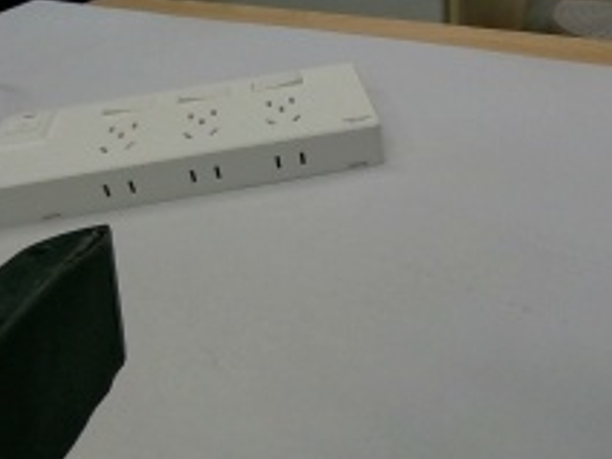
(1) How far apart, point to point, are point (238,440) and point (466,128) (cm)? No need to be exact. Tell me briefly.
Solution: Looks like 22 cm.
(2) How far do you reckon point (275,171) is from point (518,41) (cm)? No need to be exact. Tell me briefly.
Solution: ~28 cm
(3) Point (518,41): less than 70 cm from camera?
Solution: Yes.
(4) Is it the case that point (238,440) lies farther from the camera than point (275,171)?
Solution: No.
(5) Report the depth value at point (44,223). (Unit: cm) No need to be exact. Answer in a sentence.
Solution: I'd estimate 33 cm.
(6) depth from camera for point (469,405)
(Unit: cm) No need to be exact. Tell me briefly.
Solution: Close to 20 cm.
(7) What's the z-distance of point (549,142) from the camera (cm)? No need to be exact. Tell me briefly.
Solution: Somewhere near 33 cm.
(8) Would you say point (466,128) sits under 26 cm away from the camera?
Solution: No.
